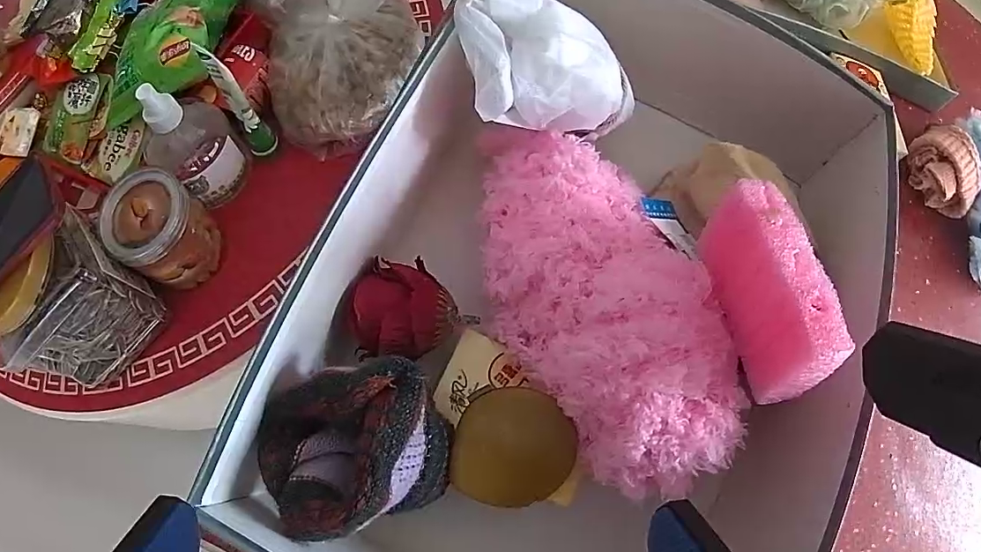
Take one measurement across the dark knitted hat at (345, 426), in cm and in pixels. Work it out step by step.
Physical size ≈ 5.1 cm
Edge pixels: (324, 369), (379, 515)
Apparent size = √((379 − 324)² + (515 − 369)²) = 156 px
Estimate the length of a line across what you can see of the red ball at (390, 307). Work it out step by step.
Physical size ≈ 4.6 cm
Edge pixels: (345, 306), (457, 310)
Apparent size = √((457 − 345)² + (310 − 306)²) = 112 px
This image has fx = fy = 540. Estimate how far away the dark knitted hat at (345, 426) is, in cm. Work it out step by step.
Distance = focal length × physical size / apparent size = 540 × 5.1 / 156 = 17.7 cm
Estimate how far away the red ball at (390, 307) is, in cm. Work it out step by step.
Distance = focal length × physical size / apparent size = 540 × 4.6 / 112 = 22.2 cm
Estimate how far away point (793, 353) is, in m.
0.14
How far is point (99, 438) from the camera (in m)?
0.86
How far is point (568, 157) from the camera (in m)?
0.21
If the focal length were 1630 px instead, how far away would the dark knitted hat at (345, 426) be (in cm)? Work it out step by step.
Distance = focal length × physical size / apparent size = 1630 × 5.1 / 156 = 53.3 cm
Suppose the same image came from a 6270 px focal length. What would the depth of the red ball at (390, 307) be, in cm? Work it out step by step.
Distance = focal length × physical size / apparent size = 6270 × 4.6 / 112 = 257.5 cm
